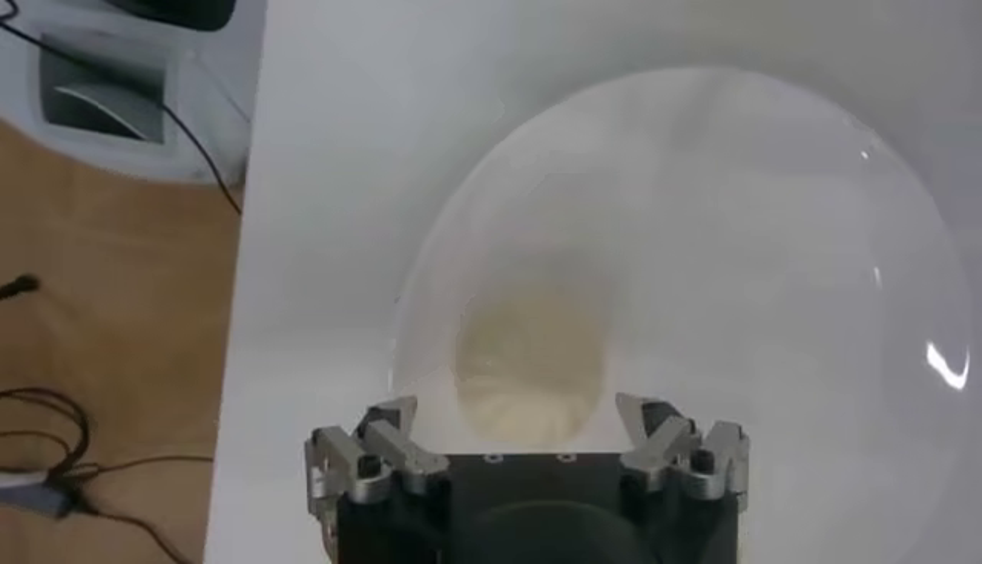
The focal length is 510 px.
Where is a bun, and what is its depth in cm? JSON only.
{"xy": [525, 360], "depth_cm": 26.8}
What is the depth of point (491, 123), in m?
0.265
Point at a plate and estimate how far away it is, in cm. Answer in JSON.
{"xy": [766, 230], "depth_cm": 27.6}
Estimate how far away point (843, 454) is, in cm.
28.8
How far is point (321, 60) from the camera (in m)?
0.256
